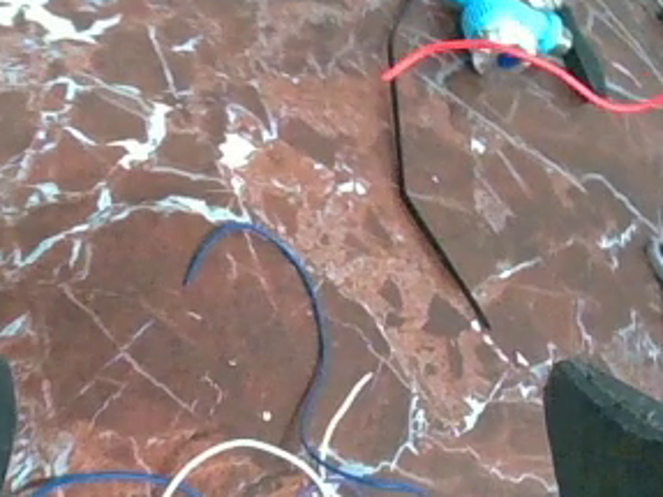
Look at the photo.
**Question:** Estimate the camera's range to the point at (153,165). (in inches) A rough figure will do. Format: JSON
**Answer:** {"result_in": 15}

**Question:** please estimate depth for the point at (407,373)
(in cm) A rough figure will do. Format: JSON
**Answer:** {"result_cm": 41}

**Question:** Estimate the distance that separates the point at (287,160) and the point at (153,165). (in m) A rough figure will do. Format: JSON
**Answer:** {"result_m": 0.07}

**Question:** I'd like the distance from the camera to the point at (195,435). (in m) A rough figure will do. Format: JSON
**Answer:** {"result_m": 0.33}

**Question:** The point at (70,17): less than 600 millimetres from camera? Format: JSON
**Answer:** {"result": true}

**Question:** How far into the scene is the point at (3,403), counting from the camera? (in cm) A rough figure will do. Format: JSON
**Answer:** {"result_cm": 14}

